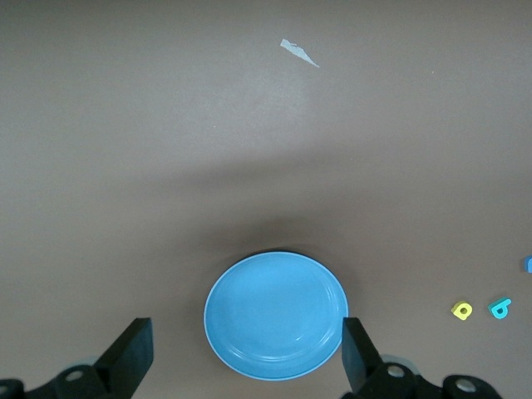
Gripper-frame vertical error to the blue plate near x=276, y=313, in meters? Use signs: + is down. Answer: 0.121
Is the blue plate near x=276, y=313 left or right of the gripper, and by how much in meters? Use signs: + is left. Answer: -0.021
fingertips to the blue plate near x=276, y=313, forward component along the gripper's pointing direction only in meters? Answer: 0.285
